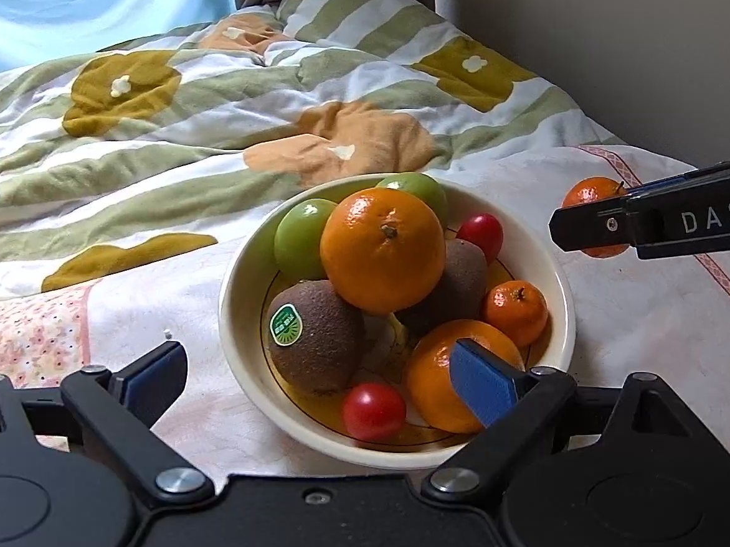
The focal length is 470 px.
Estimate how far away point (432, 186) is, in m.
0.283
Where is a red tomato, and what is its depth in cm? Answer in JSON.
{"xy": [374, 412], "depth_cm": 20.3}
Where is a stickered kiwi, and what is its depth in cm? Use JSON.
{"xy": [316, 345], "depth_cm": 22.0}
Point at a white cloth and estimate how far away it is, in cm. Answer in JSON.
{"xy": [656, 339], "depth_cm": 24.6}
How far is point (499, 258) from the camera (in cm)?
29.0
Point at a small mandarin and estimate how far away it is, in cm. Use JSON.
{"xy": [516, 312], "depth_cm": 23.3}
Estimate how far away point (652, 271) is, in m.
0.286
